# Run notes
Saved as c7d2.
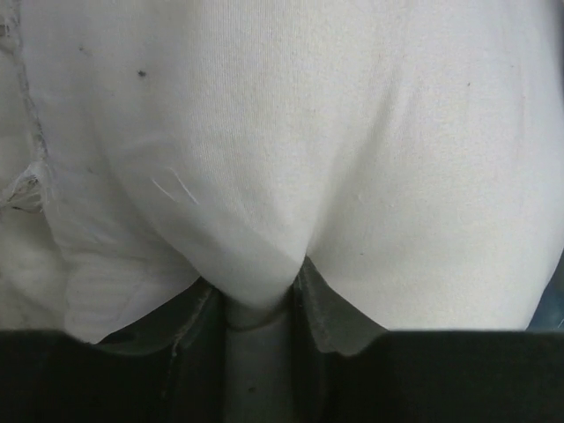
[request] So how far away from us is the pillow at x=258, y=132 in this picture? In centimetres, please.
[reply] The pillow at x=258, y=132 is at a depth of 10 cm.
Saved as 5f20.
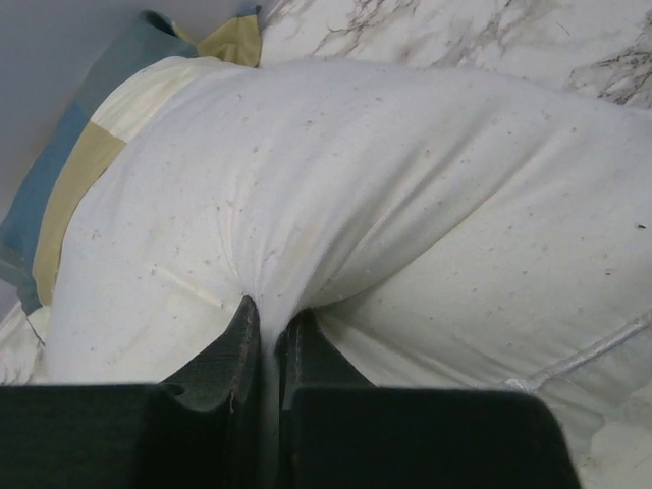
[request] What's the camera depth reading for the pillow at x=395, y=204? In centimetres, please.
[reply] The estimated depth of the pillow at x=395, y=204 from the camera is 13 cm.
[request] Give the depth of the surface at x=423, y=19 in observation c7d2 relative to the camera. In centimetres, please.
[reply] Relative to the camera, the surface at x=423, y=19 in observation c7d2 sits at a depth of 14 cm.
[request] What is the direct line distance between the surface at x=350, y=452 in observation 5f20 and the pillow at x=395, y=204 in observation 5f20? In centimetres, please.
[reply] The estimated distance from the pillow at x=395, y=204 in observation 5f20 to the surface at x=350, y=452 in observation 5f20 is 11 cm.
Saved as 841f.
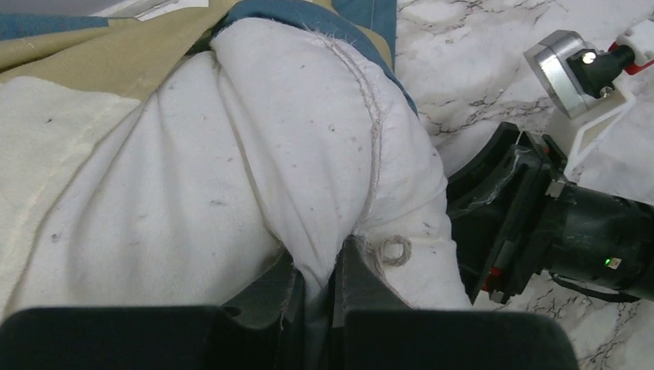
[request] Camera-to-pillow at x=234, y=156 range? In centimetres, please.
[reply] In camera coordinates, the pillow at x=234, y=156 has a depth of 13 cm.
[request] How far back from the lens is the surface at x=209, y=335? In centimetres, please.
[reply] Judging by eye, the surface at x=209, y=335 is 3 cm from the camera.
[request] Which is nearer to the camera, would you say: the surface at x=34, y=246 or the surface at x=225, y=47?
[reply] Comparing the surface at x=34, y=246 with the surface at x=225, y=47, the nearer to the camera is the surface at x=34, y=246.
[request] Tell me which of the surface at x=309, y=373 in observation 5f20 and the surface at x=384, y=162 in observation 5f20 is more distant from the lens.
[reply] Depth comparison of the surface at x=309, y=373 in observation 5f20 and the surface at x=384, y=162 in observation 5f20: the farther is the surface at x=384, y=162 in observation 5f20.
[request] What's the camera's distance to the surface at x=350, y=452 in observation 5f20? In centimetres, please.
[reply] The distance from the camera to the surface at x=350, y=452 in observation 5f20 is 3 cm.
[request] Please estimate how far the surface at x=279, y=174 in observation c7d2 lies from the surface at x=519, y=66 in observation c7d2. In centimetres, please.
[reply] The vector from the surface at x=279, y=174 in observation c7d2 to the surface at x=519, y=66 in observation c7d2 has a length of 15 cm.
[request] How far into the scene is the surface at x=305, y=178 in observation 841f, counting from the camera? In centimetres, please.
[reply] The surface at x=305, y=178 in observation 841f sits 12 cm from the camera.
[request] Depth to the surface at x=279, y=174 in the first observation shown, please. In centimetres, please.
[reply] The surface at x=279, y=174 in the first observation shown appears at a camera distance of 11 cm.
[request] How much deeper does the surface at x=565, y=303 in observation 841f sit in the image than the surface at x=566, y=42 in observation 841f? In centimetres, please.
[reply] Taking the surface at x=566, y=42 in observation 841f as the reference, the surface at x=565, y=303 in observation 841f is farther away by 11 cm.
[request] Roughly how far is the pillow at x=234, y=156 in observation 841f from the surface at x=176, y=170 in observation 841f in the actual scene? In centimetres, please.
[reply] The surface at x=176, y=170 in observation 841f lies at a distance from the pillow at x=234, y=156 in observation 841f of about 2 cm.
